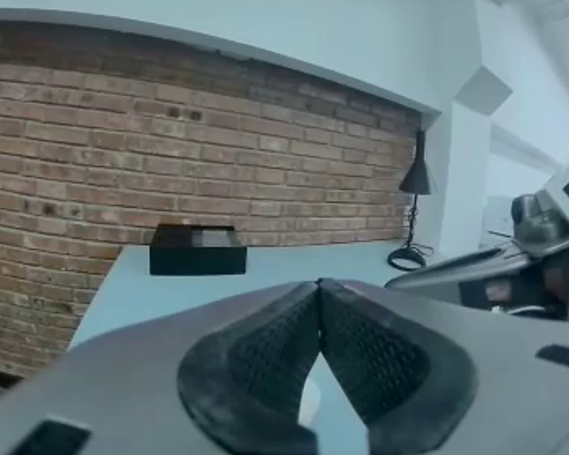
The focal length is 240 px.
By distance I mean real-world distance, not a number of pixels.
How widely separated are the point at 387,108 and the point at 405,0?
52.2cm

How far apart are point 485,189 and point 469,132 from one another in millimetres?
356

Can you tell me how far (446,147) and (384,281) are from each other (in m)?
0.72

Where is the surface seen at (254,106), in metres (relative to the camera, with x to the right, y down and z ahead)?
(-0.113, -0.415, 0.786)

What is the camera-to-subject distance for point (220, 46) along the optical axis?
619 millimetres

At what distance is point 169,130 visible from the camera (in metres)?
0.72

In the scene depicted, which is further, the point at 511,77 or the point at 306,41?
the point at 511,77

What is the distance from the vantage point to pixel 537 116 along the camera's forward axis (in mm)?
1343

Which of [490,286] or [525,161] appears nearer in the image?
[490,286]

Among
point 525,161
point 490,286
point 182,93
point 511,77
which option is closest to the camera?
point 490,286

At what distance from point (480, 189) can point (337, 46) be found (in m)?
1.06

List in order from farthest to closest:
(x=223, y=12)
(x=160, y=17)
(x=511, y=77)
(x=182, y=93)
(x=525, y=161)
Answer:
(x=525, y=161)
(x=511, y=77)
(x=182, y=93)
(x=223, y=12)
(x=160, y=17)

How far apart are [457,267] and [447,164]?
1063 millimetres

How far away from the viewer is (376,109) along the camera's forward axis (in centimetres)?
96.2

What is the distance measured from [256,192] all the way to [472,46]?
3.753 feet

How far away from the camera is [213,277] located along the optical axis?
0.67 metres

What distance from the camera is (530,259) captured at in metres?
0.11

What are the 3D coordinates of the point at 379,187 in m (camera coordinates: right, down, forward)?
(0.439, -0.172, 1.077)

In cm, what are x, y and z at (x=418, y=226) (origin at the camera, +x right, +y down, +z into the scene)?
(66.2, 2.1, 113.7)

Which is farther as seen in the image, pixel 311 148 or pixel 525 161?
pixel 525 161

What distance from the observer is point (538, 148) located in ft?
4.70

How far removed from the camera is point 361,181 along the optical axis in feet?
3.38

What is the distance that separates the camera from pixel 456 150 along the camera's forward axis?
94.5 centimetres
